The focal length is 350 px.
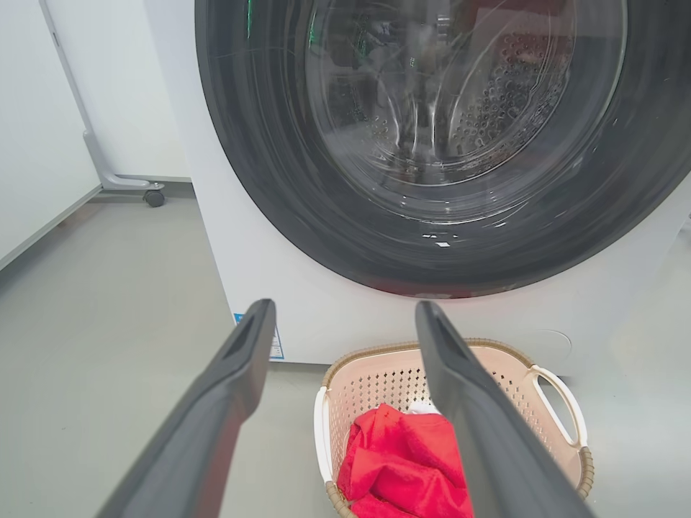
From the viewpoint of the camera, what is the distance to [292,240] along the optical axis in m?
0.415

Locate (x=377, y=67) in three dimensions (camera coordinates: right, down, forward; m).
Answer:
(0.033, -0.196, 0.357)

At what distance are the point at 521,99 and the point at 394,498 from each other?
42.5cm

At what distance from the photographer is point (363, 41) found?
0.340 metres

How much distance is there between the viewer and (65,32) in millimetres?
872

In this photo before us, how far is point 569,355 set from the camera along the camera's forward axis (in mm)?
528

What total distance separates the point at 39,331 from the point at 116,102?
0.649 metres

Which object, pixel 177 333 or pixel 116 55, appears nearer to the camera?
pixel 177 333

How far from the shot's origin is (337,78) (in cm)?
35.8

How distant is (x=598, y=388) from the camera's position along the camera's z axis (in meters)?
0.576

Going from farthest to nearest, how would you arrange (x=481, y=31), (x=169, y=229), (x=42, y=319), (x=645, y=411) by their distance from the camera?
(x=169, y=229)
(x=42, y=319)
(x=645, y=411)
(x=481, y=31)

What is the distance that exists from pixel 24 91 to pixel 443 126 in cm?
99.1

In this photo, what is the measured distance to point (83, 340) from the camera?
681 millimetres

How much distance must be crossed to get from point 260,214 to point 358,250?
12.8cm

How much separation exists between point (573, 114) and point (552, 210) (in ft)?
0.321

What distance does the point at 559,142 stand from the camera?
1.183 ft

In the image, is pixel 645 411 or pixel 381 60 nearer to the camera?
pixel 381 60

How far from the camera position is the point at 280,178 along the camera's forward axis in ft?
1.237

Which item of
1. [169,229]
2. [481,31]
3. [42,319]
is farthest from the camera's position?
[169,229]

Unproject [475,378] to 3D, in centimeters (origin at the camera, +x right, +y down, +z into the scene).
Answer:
(2.7, 2.5, 7.4)

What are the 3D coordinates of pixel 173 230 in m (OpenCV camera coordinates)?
(-0.485, -0.079, 1.002)

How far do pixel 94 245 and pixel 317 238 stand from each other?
0.841 m

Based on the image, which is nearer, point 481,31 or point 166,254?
point 481,31
